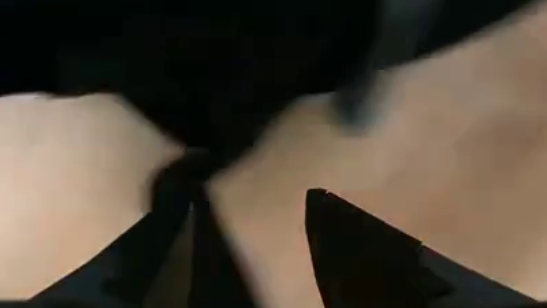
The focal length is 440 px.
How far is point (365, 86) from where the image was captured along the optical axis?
16.3 cm

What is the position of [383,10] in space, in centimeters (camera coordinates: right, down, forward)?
(3.8, -5.1, 16.0)

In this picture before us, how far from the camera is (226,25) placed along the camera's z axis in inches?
6.14

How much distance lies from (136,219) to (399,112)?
0.337 ft

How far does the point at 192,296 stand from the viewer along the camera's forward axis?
16.4 centimetres

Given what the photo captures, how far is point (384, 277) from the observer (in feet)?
0.235

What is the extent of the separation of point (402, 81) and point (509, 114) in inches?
1.56

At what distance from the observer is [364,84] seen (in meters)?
0.162

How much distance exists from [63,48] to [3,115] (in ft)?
0.109

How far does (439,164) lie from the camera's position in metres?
0.168

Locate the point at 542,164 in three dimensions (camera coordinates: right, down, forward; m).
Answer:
(0.095, 0.004, 0.172)

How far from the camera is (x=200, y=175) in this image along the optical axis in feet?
0.525

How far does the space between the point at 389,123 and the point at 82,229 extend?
118 millimetres

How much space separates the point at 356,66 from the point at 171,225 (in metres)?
0.102

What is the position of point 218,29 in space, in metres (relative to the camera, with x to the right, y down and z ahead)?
(-0.020, -0.045, 0.156)

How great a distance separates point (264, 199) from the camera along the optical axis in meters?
0.163

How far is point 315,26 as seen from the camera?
0.521 feet
